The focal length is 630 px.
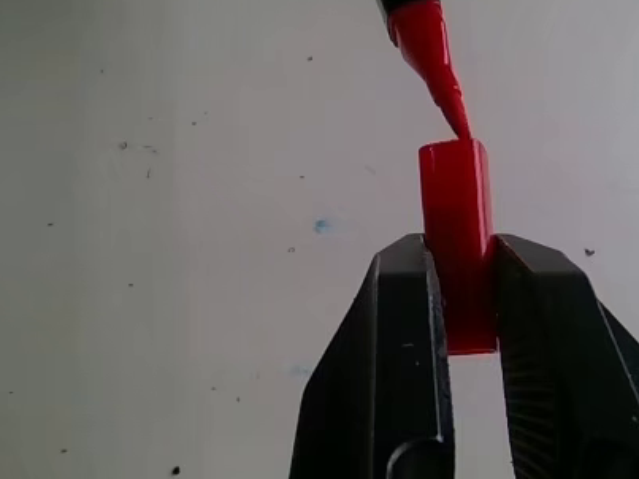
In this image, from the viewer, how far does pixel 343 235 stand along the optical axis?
6.67 inches

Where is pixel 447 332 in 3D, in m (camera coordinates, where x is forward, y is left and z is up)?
(0.094, -0.020, -0.014)

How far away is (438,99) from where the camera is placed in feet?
0.351

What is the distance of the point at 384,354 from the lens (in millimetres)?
67

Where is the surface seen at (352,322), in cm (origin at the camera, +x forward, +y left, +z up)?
(7.3, -0.4, -1.0)

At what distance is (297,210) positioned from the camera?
6.73 inches

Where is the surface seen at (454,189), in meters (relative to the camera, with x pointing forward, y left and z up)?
(0.096, -0.021, 0.008)

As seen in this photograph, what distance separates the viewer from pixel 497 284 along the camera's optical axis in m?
0.092

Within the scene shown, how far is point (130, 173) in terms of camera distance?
0.168m

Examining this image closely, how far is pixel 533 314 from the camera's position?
2.85 inches

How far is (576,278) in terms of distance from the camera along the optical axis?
75 millimetres

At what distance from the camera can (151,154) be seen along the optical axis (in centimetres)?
17.1
